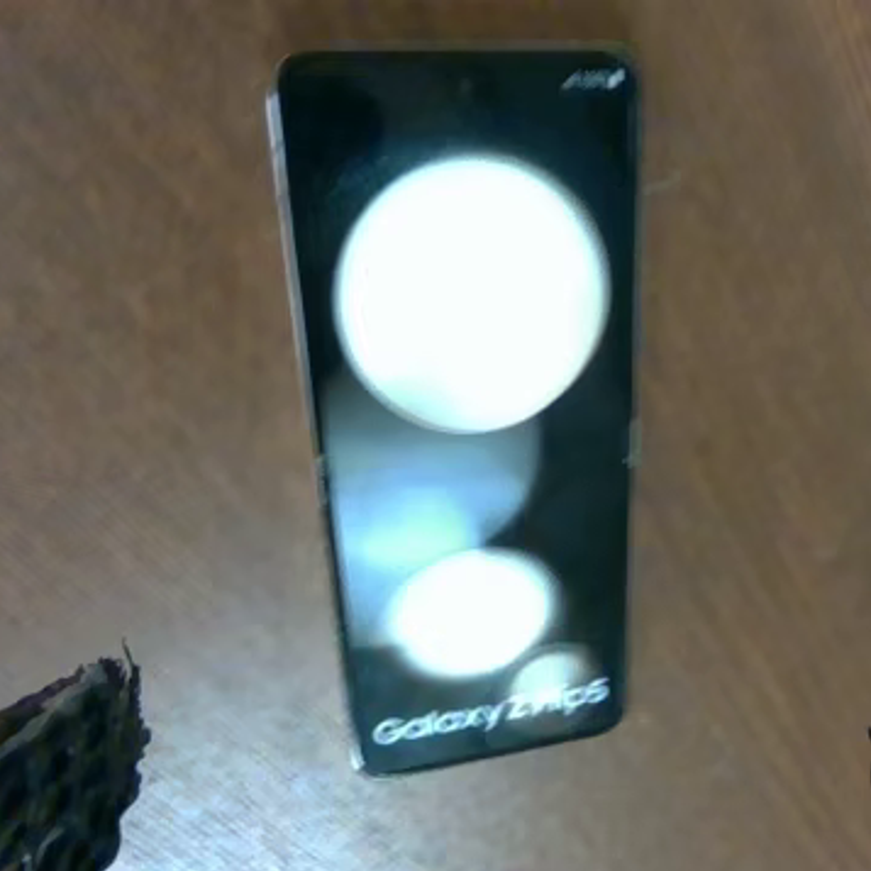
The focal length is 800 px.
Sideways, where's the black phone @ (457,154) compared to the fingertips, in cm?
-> 1.3cm to the left
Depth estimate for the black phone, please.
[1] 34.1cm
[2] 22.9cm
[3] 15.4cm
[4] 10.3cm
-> 3
